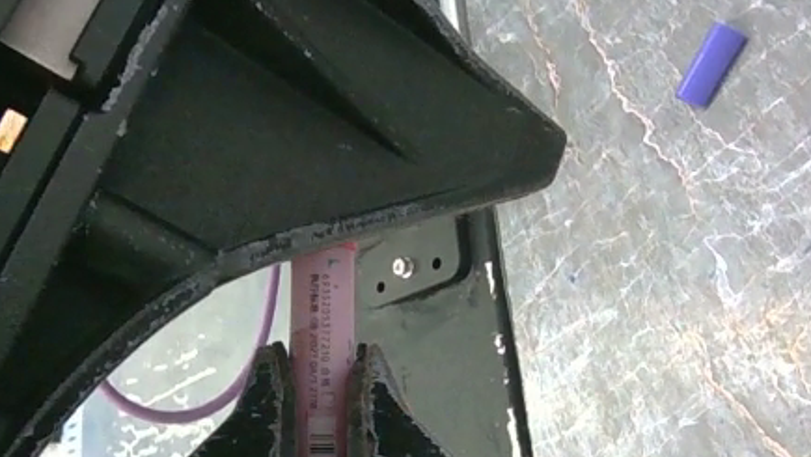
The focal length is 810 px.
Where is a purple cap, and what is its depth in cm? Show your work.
Pixel: (722, 45)
Opposite edges: (690, 102), (732, 28)
Size in the image = sqrt((732 - 690)^2 + (102 - 28)^2) = 85 px
Actual size: about 3.0 cm
Depth = focal length * actual size / size in the image = 810 * 3.0 / 85 = 28.6 cm
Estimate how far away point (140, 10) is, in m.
0.102
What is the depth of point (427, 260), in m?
0.401
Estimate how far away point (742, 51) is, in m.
0.300
